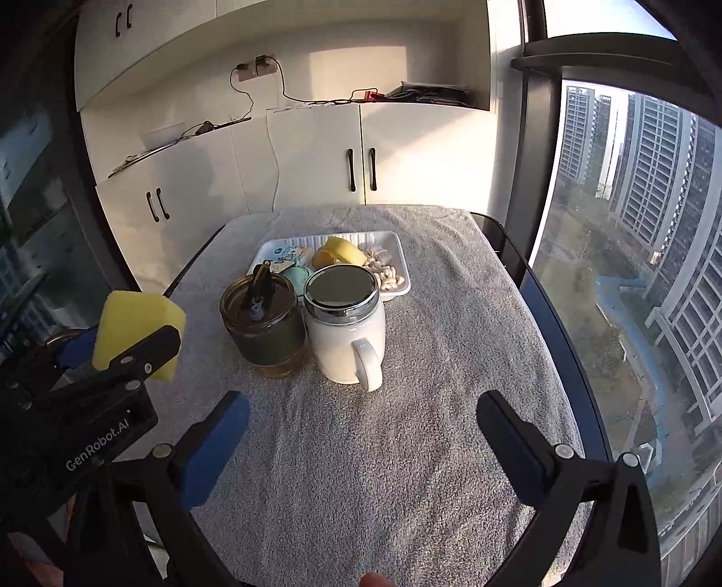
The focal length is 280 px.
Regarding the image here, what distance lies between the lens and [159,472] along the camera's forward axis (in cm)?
5.4

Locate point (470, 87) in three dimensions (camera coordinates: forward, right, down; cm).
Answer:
(59.1, 33.8, -70.2)

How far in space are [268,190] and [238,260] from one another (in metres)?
0.335

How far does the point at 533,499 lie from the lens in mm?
57

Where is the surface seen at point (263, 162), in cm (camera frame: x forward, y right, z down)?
(68.9, -28.8, -44.3)

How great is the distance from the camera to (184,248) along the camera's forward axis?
900 millimetres

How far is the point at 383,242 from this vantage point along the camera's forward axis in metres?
0.529

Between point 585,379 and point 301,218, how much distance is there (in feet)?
2.302

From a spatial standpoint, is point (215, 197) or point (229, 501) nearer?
point (229, 501)

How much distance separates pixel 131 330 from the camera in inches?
4.87

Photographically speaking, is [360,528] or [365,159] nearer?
[360,528]

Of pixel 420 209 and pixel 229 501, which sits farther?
pixel 420 209

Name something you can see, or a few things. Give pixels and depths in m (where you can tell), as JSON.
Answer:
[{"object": "white mug", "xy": [348, 334], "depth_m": 0.264}, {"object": "amber glass cup", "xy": [264, 325]}]

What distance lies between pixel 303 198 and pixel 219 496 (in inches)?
30.52

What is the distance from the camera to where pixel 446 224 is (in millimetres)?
606

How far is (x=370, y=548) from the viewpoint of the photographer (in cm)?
18.6

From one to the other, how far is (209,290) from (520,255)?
0.639 meters

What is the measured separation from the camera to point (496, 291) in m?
0.426
